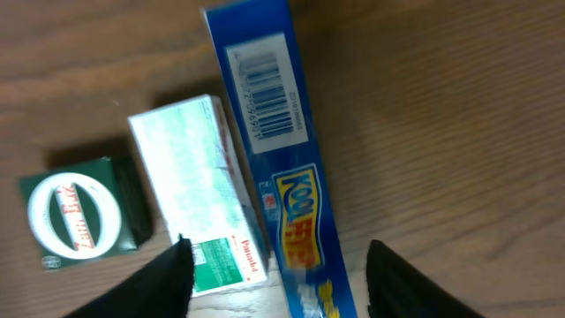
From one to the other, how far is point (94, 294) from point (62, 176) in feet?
0.321

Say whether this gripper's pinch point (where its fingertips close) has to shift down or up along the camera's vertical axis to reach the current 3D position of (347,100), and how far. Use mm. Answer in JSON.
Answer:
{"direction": "up", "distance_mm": 72}

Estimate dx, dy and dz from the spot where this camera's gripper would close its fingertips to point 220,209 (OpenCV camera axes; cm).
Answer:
(-3.5, -0.4, 7.5)

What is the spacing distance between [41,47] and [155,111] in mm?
98

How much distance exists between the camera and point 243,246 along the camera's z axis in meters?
0.174

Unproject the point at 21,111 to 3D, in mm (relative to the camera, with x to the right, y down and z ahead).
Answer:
(-175, -31, 192)

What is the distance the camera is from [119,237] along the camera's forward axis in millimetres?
177

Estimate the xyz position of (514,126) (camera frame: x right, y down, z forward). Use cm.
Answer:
(15.5, -2.0, 18.8)

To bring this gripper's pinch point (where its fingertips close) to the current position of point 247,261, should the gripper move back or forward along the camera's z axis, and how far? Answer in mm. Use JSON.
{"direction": "forward", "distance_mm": 82}

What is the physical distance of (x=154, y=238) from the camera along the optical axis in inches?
7.99

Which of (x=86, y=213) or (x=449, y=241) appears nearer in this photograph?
(x=86, y=213)

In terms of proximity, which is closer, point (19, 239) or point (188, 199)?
point (188, 199)

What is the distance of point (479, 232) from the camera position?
198 mm

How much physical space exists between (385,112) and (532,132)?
9.9 cm

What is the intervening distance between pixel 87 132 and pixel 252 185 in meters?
0.117

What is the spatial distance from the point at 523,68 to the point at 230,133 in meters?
0.194

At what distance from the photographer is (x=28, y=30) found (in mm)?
185

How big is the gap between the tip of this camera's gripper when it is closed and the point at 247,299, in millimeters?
134

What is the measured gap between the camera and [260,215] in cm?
19.8

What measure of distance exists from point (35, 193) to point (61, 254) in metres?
0.042

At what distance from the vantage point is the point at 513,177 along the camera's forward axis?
0.193 meters

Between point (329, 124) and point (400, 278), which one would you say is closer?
point (400, 278)

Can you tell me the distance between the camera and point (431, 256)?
0.660 feet

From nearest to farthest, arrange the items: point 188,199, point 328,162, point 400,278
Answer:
point 400,278
point 188,199
point 328,162

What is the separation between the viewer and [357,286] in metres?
0.205

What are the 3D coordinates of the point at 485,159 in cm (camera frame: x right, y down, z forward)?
(13.8, 0.1, 19.1)

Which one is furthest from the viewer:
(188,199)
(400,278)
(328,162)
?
(328,162)
